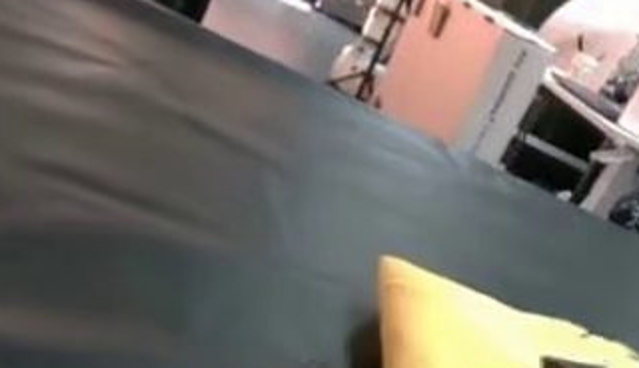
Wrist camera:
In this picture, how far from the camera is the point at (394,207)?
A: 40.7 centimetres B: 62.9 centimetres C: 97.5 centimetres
A
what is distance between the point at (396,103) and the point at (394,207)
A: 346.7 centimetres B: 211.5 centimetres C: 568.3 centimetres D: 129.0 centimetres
D
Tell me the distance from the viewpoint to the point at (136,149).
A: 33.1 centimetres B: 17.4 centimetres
A
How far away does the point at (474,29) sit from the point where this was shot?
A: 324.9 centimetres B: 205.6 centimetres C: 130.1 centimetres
C
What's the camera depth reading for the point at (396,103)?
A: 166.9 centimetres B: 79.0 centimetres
A
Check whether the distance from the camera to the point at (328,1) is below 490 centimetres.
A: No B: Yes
A
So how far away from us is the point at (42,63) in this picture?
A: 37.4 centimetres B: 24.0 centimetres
A
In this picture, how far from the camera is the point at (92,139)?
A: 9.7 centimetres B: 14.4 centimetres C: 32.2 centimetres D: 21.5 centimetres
C
